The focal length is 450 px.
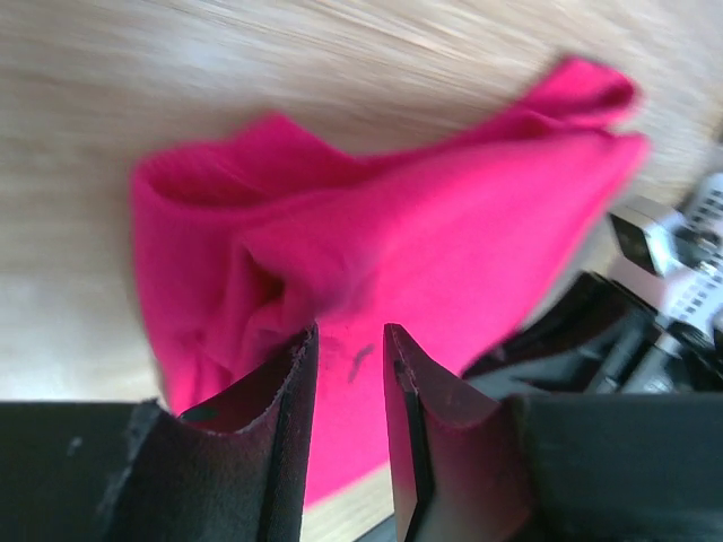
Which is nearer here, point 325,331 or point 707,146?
point 325,331

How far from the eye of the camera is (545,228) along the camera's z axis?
0.742ft

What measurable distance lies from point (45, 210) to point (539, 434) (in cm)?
10.3

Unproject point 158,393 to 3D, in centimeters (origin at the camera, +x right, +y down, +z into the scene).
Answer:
(-6.8, 4.0, 14.6)

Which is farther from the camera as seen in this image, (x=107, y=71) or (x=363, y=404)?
(x=363, y=404)

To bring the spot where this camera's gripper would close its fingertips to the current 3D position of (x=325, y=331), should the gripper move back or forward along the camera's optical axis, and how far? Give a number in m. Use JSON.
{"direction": "forward", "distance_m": 0.025}

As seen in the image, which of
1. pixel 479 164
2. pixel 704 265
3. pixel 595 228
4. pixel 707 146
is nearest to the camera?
pixel 479 164

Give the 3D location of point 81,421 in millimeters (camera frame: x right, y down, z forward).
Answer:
(-21, 11, 33)

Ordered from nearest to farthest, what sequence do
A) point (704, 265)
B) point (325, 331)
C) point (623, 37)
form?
point (325, 331) < point (623, 37) < point (704, 265)

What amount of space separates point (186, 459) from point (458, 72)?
0.144 meters

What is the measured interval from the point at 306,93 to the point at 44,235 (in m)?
0.070

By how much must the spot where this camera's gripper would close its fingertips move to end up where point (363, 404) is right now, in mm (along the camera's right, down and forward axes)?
(4, 48, 75)

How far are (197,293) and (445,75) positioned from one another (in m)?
0.103

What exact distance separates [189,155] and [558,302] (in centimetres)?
27.9

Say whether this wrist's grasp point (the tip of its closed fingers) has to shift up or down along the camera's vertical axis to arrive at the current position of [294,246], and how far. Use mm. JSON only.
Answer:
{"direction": "up", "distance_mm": 25}

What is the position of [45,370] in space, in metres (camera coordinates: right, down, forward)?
(-0.083, 0.026, 0.115)

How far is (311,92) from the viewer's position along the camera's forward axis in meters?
0.116

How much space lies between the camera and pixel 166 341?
12.9 centimetres

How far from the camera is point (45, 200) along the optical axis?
9.2 cm

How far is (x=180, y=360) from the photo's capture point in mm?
135

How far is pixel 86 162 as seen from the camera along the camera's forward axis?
0.302 feet

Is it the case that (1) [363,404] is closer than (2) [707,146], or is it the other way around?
(1) [363,404]

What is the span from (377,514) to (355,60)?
455 mm

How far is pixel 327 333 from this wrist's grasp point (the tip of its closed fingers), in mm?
28

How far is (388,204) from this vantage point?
13.2cm

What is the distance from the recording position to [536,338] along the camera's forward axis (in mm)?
300

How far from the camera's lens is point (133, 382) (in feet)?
0.448
